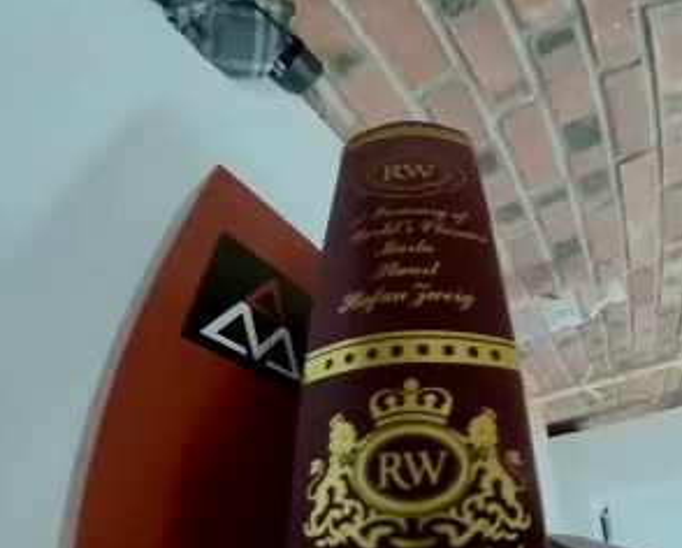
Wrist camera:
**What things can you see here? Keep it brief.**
Two books, white walls, a brick ceiling, a plaid item

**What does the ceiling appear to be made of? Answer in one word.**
Brick

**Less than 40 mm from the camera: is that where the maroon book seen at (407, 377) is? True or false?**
false

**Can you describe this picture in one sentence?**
Seen from below, a dark maroon book with gold decoration stands beside an orange-red one with a triangle logo, under a brick ceiling and near white walls.

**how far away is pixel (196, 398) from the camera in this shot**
113 mm

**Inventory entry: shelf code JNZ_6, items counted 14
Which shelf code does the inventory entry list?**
JNZ_6

